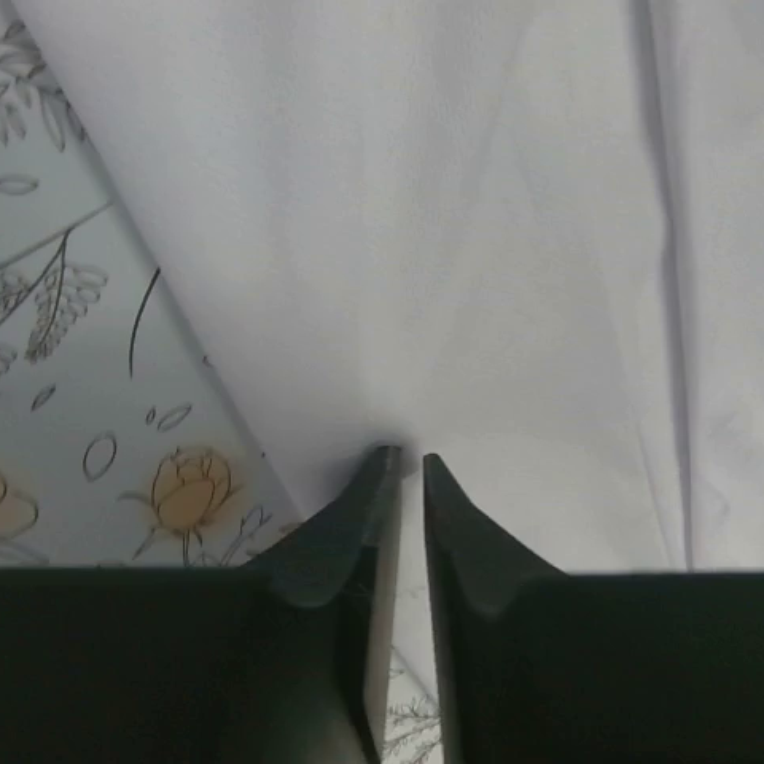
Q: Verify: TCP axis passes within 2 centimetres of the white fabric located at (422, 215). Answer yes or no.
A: no
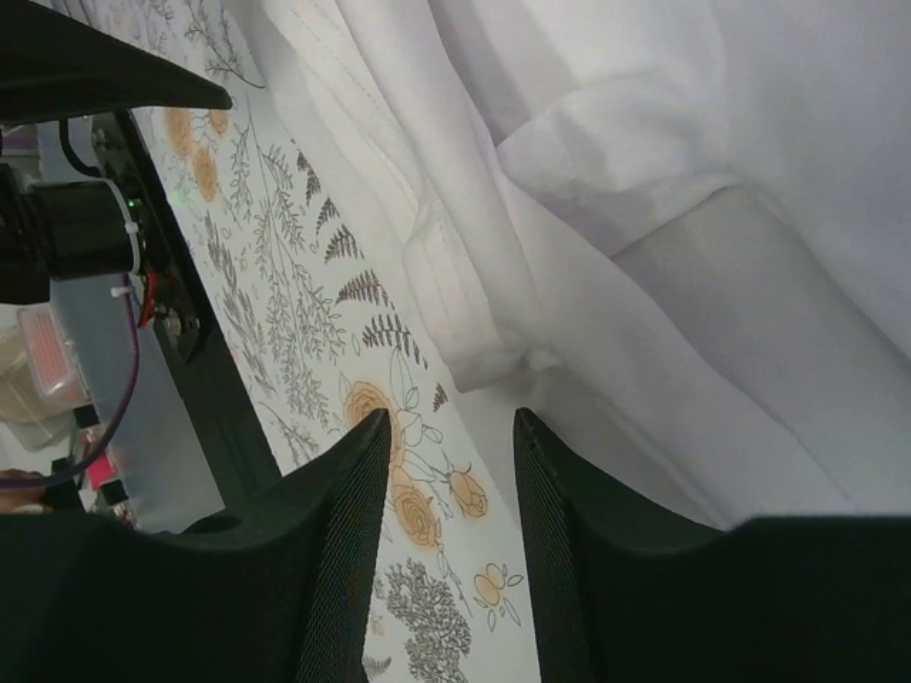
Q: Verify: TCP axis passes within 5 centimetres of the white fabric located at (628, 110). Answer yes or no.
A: no
